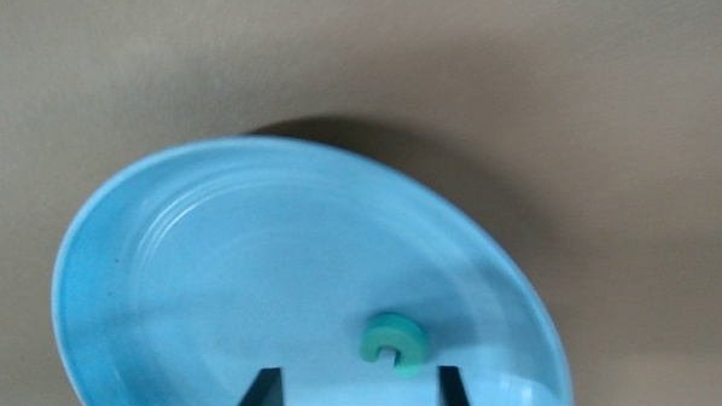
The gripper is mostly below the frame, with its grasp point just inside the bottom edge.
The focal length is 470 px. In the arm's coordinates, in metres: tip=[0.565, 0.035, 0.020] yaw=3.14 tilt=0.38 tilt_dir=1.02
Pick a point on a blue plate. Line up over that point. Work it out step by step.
Blue plate: pixel (230, 257)
Spot straight below the gripper: (371, 361)
Offset right in the image: about -0.057 m
Offset up in the image: about 0.037 m
Image right, in the arm's axes = (cos(yaw), sin(yaw)) = (cos(3.14), sin(3.14)) = (-1.000, 0.002)
Image up, in the arm's axes = (-sin(yaw), cos(yaw)) = (-0.002, -1.000)
Move = offset right * image right + offset up * image up = -0.057 * (-1.000, 0.002) + 0.037 * (-0.002, -1.000) = (0.057, -0.037) m
Target = tip + move = (0.565, 0.035) + (0.057, -0.037) = (0.622, -0.002) m
Distance to move = sqrt(0.057^2 + (-0.037)^2) = 0.068 m
Already lined up (within 0.02 m)? 0.068 >= 0.02, so no
